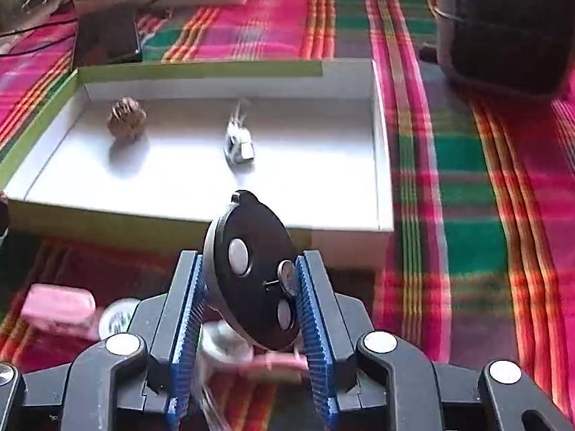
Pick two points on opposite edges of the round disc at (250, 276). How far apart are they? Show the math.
Physical span ~ 4.3 cm
Edge pixels: (250, 192), (251, 342)
Apparent span = sqrt((251 - 250)**2 + (342 - 192)**2) = 150 px
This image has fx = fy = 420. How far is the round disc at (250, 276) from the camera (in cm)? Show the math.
Distance = focal length * physical span / apparent span = 420 * 4.3 / 150 = 12.0 cm
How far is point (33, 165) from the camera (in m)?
0.280
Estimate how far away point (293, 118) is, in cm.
29.6
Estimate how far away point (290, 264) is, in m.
0.124
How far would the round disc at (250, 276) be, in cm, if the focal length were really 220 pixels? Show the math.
Distance = focal length * physical span / apparent span = 220 * 4.3 / 150 = 6.3 cm
